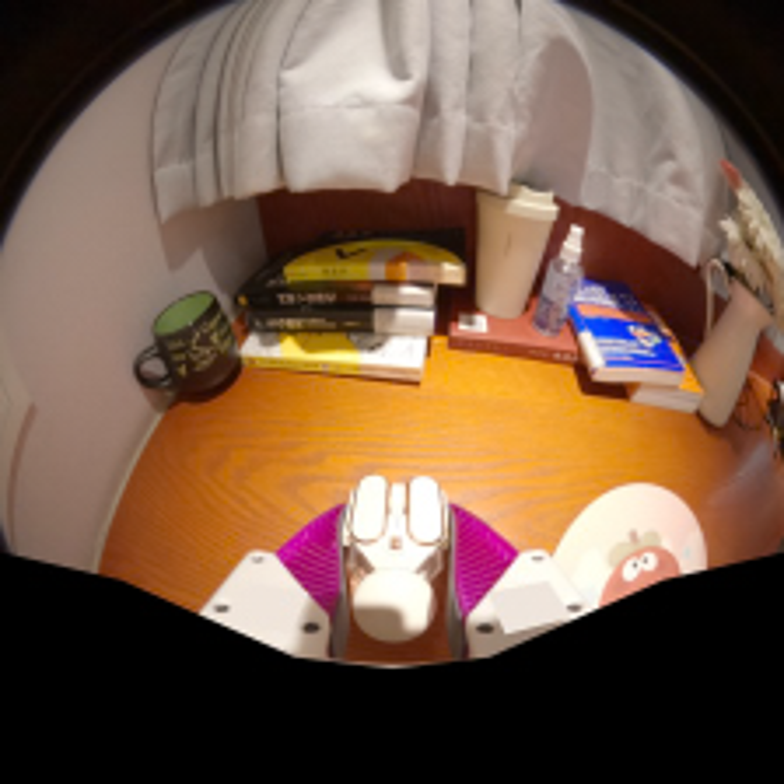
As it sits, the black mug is 97 millimeters tall.
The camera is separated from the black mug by 255 millimeters.
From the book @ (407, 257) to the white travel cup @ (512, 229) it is 118 millimeters.
